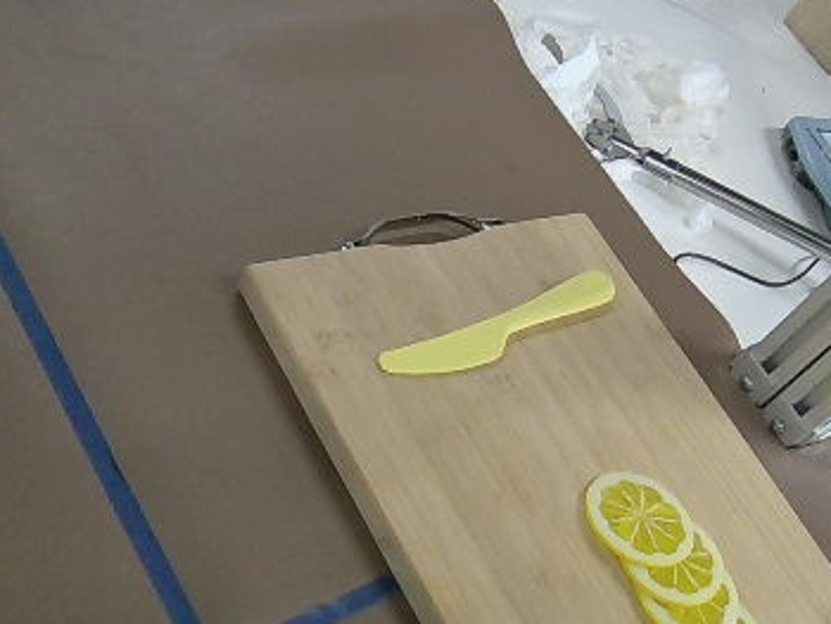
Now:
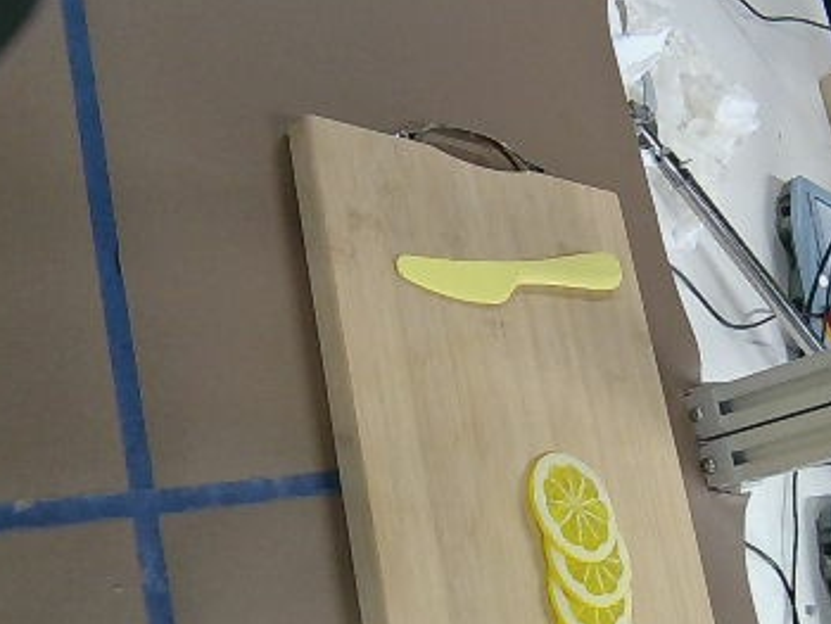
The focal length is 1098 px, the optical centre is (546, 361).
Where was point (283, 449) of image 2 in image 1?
[330, 572]
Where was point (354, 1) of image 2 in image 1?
[265, 147]
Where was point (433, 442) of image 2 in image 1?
[472, 511]
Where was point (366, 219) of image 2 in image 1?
[336, 334]
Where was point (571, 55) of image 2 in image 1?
[496, 106]
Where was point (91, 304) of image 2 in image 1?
[102, 511]
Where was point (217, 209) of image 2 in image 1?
[194, 382]
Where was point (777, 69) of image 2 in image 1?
[735, 29]
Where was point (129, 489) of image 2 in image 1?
out of view
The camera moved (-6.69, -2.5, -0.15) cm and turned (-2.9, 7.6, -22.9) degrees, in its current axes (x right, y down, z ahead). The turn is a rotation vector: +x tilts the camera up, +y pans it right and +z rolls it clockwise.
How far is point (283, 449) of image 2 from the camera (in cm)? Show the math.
Match in image 1: (330, 572)
Lens distortion: small
Corrected for the turn = (330, 572) rotated by (2.9, -7.6, 22.9) degrees = (122, 390)
Parallax in x = 122 - 283 = -161 px
Pixels from centre = 122 - 546 = -424 px
Depth = (focal length * move right - pixels from centre * move ahead) / parallax = (1098 * (-6.69) - (-424) * (-0.15)) / (-161) = (-7345.62 - 63.6) / (-161) = -7409.22 / (-161) = 46.0 cm
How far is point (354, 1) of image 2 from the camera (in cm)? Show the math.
Match in image 1: (265, 147)
Lens distortion: small
Corrected for the turn = (265, 147) rotated by (2.9, -7.6, 22.9) degrees = (227, -47)
Parallax in x = 227 - 354 = -127 px
Pixels from centre = 227 - 546 = -319 px
Depth = (focal length * move right - pixels from centre * move ahead) / parallax = (1098 * (-6.69) - (-319) * (-0.15)) / (-127) = (-7345.62 - 47.85) / (-127) = -7393.47 / (-127) = 58.2 cm
